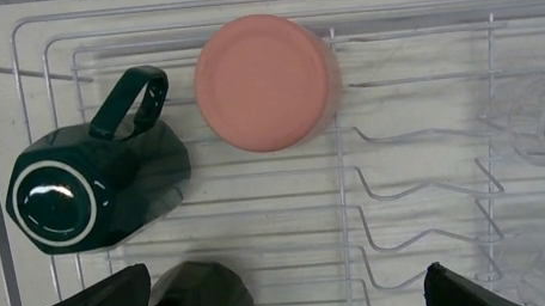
**A puck slides from the dark teal mug at pixel (87,184) horizontally toward the right border of the image. Will it go over the image's central vertical line?**
Yes.

**If one arm comes in from the left edge of the photo and another from the right, which arm is nearer to the dark teal mug at pixel (87,184), right or left?**
Left.

